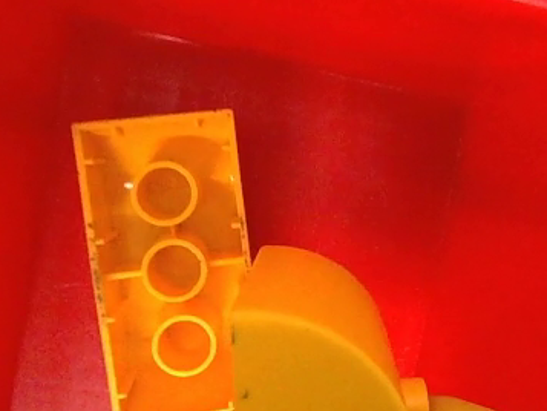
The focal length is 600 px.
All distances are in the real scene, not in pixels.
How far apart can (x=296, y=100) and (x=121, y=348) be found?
6.9 cm

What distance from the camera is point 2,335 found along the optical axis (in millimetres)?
132

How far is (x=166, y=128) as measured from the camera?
0.13m

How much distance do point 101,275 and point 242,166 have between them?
43 millimetres

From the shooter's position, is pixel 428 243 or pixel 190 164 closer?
pixel 190 164

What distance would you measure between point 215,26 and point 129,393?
7.8 centimetres

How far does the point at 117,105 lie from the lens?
0.473ft

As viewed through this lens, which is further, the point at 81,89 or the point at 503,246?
the point at 81,89

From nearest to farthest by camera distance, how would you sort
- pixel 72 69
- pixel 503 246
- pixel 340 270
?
pixel 340 270 → pixel 503 246 → pixel 72 69

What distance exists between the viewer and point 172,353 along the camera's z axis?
12.8 cm

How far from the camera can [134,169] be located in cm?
12.6

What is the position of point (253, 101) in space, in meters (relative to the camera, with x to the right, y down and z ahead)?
(-0.004, -0.025, 0.146)

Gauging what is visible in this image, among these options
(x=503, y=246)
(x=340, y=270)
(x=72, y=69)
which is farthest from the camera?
(x=72, y=69)

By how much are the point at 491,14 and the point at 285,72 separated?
7.0 cm

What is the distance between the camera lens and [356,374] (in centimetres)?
6.2

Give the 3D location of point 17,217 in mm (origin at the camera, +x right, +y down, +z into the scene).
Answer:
(-52, 2, 129)

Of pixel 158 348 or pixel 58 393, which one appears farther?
pixel 58 393

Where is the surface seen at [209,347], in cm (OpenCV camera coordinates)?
(-1.3, 3.0, 12.8)

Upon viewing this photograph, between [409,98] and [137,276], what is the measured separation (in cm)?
7.7

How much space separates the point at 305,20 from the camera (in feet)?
0.35

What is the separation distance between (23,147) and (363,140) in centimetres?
7.6

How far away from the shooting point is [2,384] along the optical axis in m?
0.14

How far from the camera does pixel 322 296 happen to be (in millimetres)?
70
